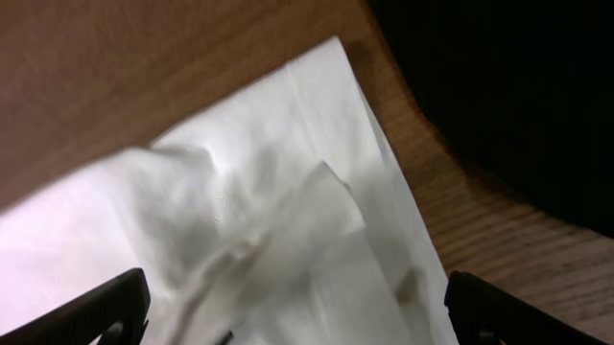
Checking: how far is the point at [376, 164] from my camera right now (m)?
0.125 m.

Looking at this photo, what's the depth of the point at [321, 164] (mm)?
133 mm.

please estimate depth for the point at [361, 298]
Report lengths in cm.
12.3 cm.

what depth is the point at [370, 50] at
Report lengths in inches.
5.2 in.

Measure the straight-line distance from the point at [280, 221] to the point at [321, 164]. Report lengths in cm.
3.1 cm.

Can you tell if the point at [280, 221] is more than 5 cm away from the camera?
Yes.

